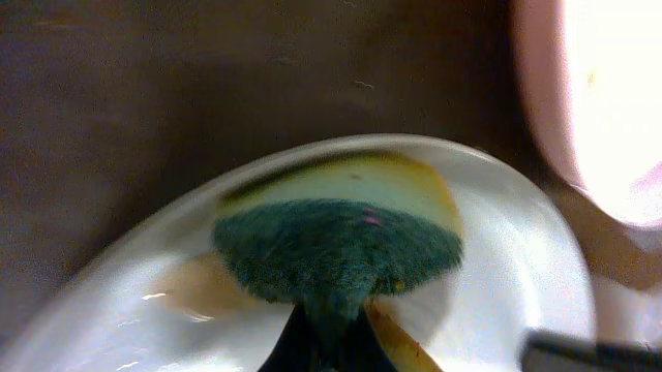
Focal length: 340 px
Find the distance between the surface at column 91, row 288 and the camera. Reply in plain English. The surface at column 91, row 288 sits 0.082 meters from the camera.
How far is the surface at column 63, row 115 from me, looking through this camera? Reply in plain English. The depth of the surface at column 63, row 115 is 0.071 meters.
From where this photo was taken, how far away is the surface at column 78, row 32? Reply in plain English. The surface at column 78, row 32 has a depth from the camera of 0.070 meters.
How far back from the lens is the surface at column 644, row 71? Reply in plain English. The estimated depth of the surface at column 644, row 71 from the camera is 0.138 meters.
